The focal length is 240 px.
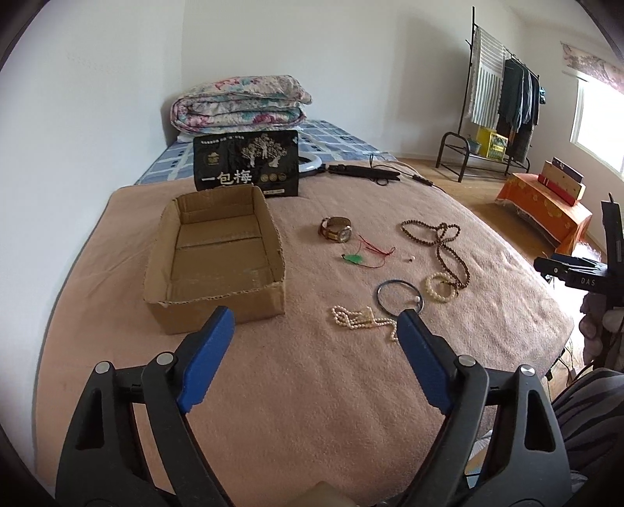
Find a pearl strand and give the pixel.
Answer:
(361, 319)

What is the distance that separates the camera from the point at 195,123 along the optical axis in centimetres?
98.9

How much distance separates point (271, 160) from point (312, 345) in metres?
0.397

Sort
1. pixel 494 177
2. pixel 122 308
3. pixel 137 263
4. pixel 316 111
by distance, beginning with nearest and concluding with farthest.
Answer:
pixel 122 308 < pixel 137 263 < pixel 316 111 < pixel 494 177

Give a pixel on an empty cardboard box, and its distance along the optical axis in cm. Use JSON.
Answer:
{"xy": [218, 254], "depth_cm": 36.5}

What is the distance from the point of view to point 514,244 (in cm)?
105.0

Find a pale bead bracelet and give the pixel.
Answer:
(439, 288)

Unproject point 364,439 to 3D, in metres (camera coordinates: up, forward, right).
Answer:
(-0.186, 0.173, 0.050)

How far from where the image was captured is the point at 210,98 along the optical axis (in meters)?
0.949

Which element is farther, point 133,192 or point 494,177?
point 494,177

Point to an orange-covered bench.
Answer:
[546,211]

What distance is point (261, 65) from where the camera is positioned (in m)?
1.282

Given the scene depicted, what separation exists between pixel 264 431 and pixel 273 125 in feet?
4.249

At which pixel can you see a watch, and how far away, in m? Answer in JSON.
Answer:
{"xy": [336, 229], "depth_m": 0.442}

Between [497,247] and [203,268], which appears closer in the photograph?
[203,268]

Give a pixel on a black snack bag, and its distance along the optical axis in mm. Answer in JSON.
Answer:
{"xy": [247, 164], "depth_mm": 493}

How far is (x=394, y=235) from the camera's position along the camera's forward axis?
1.441ft

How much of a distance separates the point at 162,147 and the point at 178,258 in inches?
37.28

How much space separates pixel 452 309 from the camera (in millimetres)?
304

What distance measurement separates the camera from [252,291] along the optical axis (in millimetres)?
235

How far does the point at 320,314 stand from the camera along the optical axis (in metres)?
0.293

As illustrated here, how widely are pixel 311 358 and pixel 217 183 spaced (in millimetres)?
412

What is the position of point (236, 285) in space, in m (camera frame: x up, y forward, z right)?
(-0.053, 0.310, -0.102)
